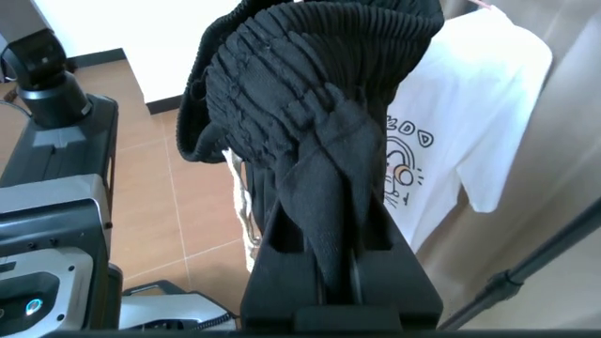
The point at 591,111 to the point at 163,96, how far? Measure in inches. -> ~81 inches
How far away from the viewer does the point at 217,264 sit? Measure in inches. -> The camera is 51 inches from the point at 217,264.
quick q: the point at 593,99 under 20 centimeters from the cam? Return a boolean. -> False
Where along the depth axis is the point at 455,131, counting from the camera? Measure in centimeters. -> It's roughly 54 centimeters from the lens.
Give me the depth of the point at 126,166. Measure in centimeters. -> The depth is 164 centimeters.
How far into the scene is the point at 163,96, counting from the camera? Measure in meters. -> Roughly 1.98 meters from the viewpoint.
